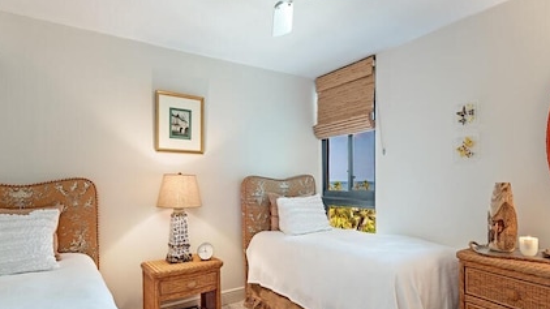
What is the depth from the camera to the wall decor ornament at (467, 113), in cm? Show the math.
Opposite edges: (466, 103), (466, 125)
Physical size across the line of sight: about 17.1 cm
Size in pixels = 125 - 103 = 22 px
Focal length: about 330 px
Distance from the camera = focal length * physical size / size in pixels = 330 * 17.1 / 22 = 256.5 cm
